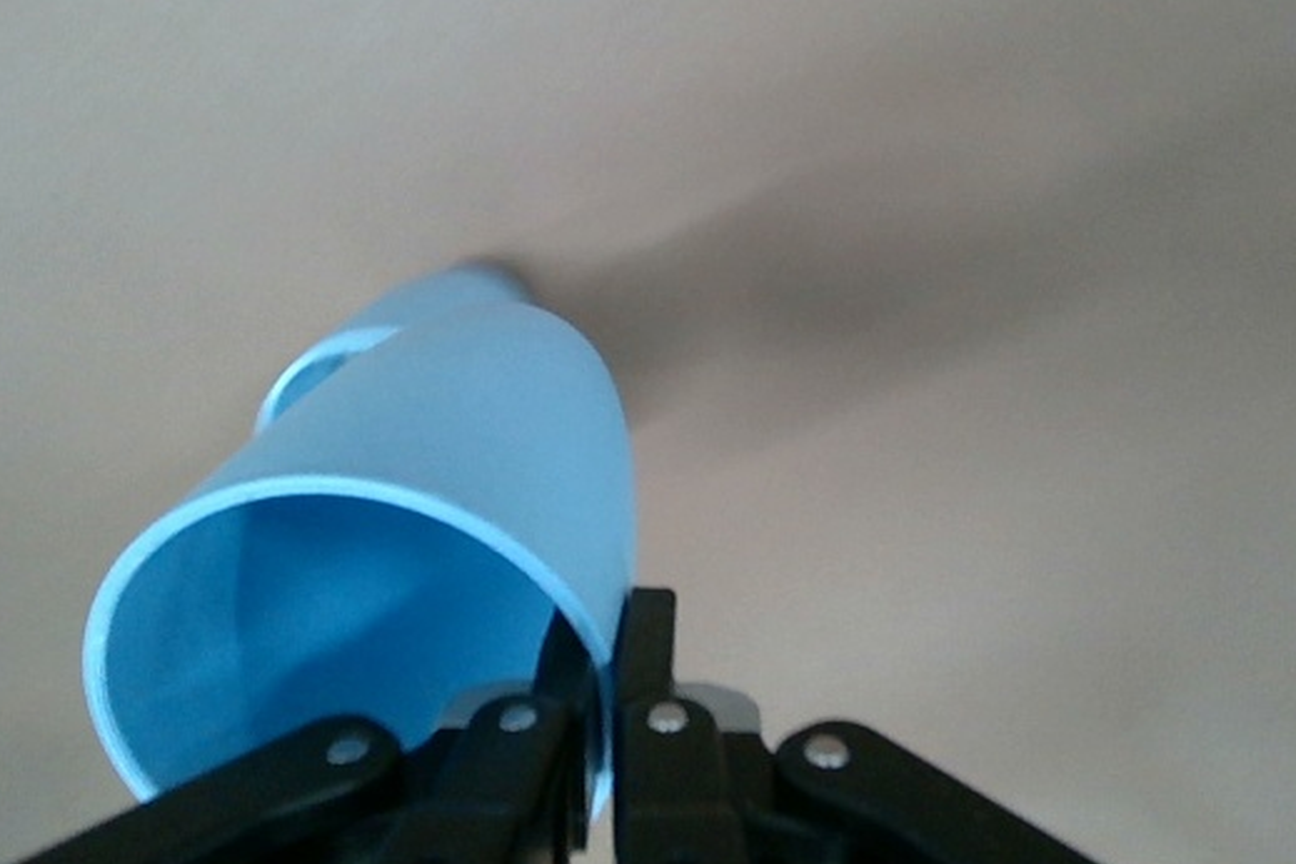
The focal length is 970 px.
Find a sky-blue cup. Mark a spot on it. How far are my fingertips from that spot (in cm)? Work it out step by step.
Where the fingertips would meet: pixel (621, 647), depth: about 16.4 cm
Sky-blue cup: pixel (425, 498), depth: about 13.0 cm
Ahead = object depth - fingertip depth = 13.0 - 16.4 = -3.4 cm
Right of the fingertips: about -2.4 cm
Down from the fingertips: about -3.3 cm
Straight-line distance = sqrt(ahead^2 + right^2 + down^2) = sqrt((-3.4)^2 + (-2.4)^2 + (-3.3)^2) = 5.3 cm
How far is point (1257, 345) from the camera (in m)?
0.39
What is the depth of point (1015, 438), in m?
0.40
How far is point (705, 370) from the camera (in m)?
0.39
